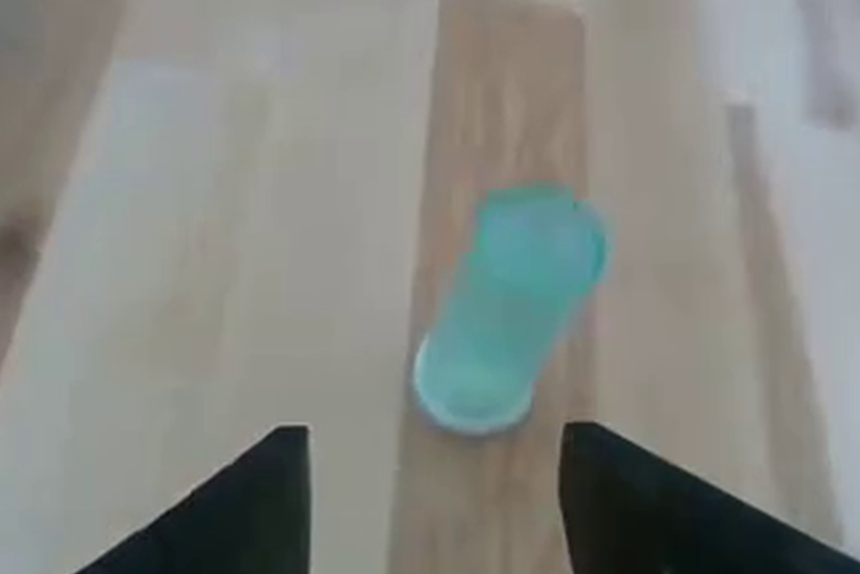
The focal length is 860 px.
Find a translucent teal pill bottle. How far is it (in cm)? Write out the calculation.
Location: (508, 306)
Endpoints: (450, 285), (560, 332)
Apparent size = sqrt((560 - 450)^2 + (332 - 285)^2) = 120 px
Actual size: about 2.2 cm
Distance from the camera = focal length * actual size / apparent size = 860 * 2.2 / 120 = 15.8 cm
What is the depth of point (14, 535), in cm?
16.5
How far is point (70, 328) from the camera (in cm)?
18.7
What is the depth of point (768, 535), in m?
0.074
